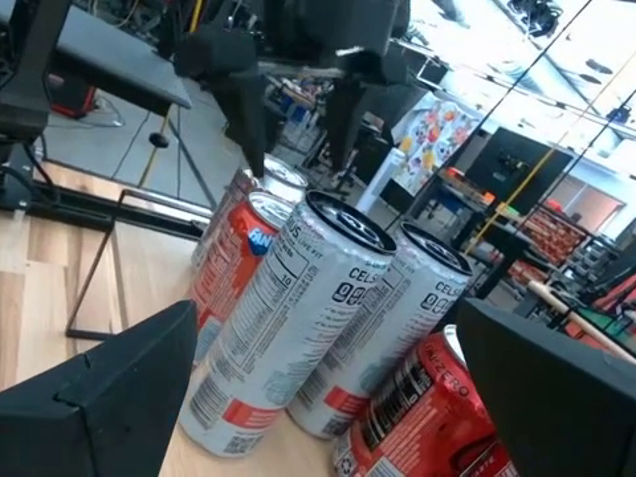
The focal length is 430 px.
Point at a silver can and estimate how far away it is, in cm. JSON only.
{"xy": [329, 257], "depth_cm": 19.9}
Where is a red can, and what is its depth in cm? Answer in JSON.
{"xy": [420, 435], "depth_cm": 23.3}
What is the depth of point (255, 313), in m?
0.218
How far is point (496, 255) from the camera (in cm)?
296.3
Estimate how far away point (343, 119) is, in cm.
37.3
